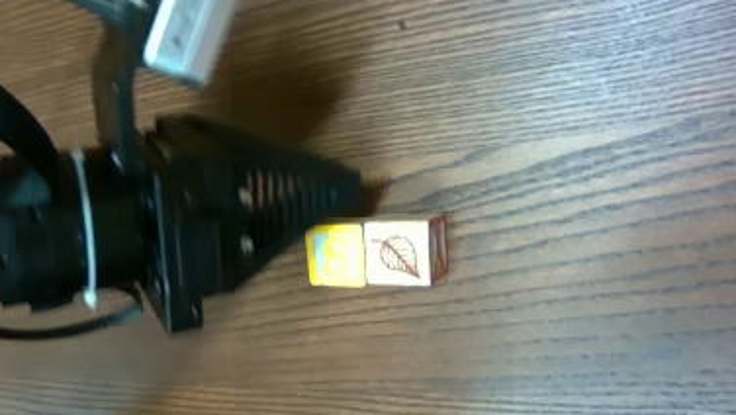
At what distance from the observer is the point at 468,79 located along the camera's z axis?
30.3 cm

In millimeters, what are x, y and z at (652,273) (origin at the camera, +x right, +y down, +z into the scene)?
(119, 28, 281)

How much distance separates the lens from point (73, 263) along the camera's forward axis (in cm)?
21.8

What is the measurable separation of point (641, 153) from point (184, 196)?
0.612ft

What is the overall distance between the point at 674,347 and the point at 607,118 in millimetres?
101

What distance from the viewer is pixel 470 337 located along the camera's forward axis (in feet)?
1.028

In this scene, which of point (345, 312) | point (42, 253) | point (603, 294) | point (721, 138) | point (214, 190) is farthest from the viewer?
point (345, 312)

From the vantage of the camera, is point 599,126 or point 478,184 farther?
point 478,184

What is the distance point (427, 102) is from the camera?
0.311 metres

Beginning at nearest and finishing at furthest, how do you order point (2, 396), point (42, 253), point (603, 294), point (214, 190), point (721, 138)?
point (42, 253)
point (214, 190)
point (721, 138)
point (603, 294)
point (2, 396)

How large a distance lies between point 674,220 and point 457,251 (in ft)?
0.299

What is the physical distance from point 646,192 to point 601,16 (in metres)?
0.075

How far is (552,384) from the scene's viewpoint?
0.986ft

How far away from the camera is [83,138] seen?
39.8cm

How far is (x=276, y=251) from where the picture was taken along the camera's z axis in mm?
271

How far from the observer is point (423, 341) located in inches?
12.72

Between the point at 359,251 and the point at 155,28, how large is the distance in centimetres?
13.6

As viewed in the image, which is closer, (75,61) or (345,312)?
(345,312)

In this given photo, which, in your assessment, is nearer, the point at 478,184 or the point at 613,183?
the point at 613,183

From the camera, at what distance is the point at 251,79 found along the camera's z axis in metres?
0.346

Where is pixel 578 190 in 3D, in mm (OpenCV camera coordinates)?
(90, -7, 289)

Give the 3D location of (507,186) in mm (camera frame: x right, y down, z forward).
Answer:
(63, -9, 300)

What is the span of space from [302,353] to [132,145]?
171 millimetres
